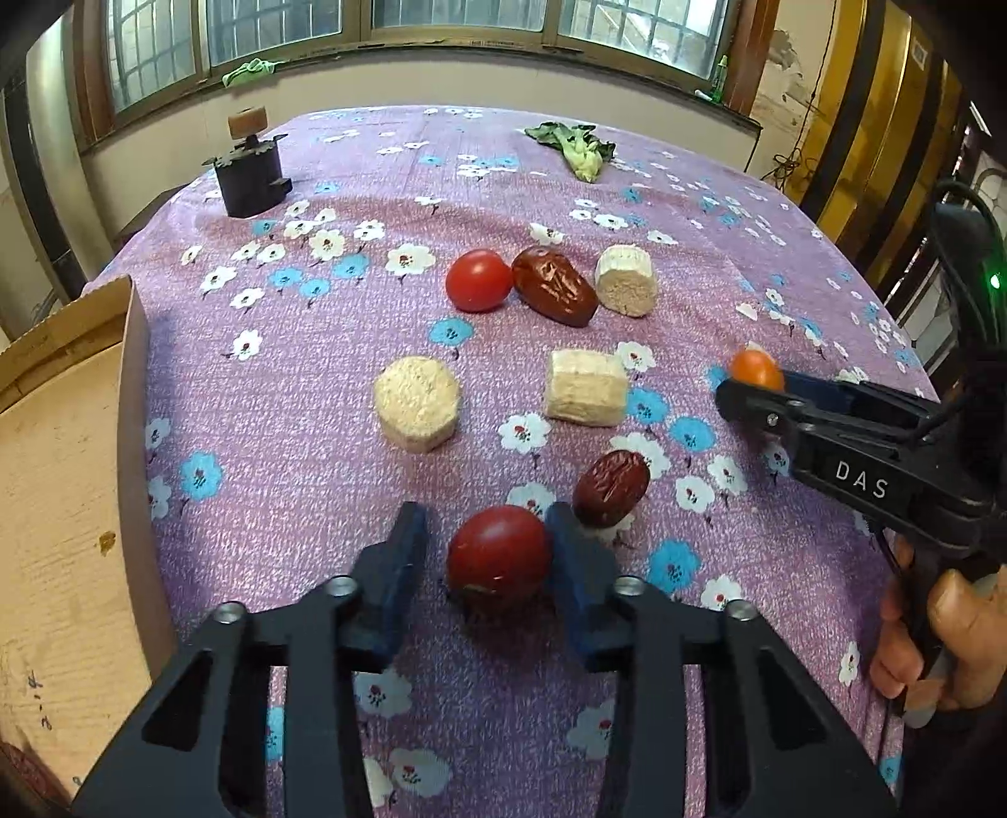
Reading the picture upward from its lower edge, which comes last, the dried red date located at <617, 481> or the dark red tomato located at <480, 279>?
the dark red tomato
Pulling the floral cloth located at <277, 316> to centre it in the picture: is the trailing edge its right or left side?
left
